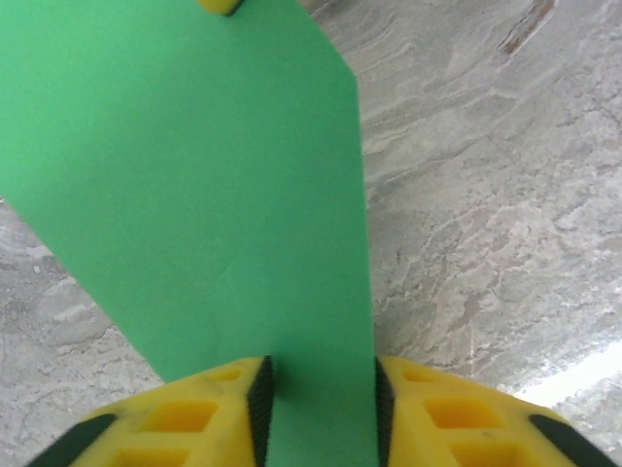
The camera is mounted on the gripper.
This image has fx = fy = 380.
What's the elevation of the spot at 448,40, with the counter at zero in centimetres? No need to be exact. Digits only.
0
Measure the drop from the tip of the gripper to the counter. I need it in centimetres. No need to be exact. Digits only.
2
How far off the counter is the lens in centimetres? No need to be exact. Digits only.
11
